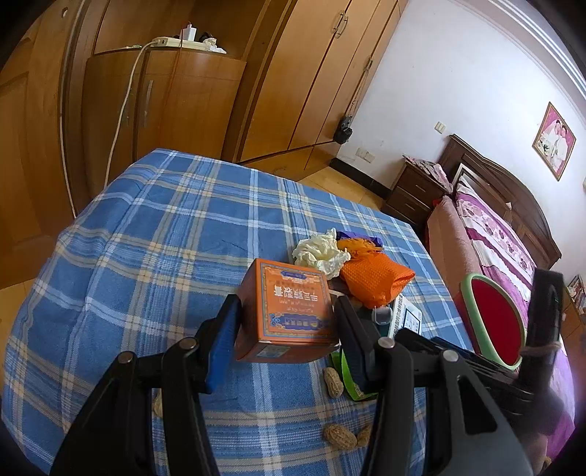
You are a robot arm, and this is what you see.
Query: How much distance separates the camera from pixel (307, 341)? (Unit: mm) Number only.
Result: 96
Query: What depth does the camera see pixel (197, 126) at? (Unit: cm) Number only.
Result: 63.6
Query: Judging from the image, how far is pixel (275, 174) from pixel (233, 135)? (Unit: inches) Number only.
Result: 18.3
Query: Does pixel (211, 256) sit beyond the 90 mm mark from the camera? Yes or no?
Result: yes
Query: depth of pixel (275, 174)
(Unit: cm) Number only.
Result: 120.7
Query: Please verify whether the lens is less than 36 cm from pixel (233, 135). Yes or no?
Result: no
